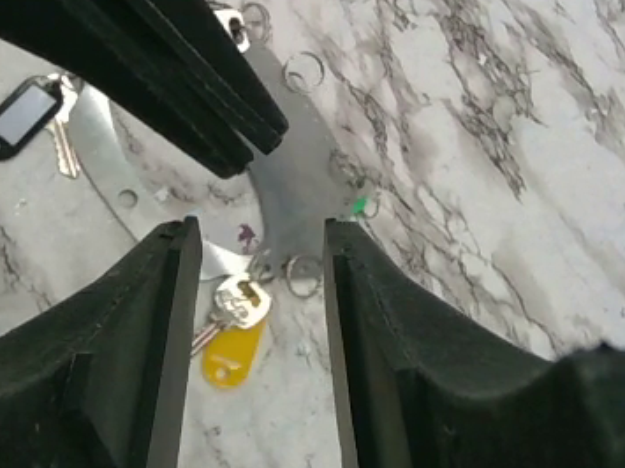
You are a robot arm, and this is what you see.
(1) State the distance between the gripper fingertips and the yellow tag.
Solution: Distance is 18.9 cm.
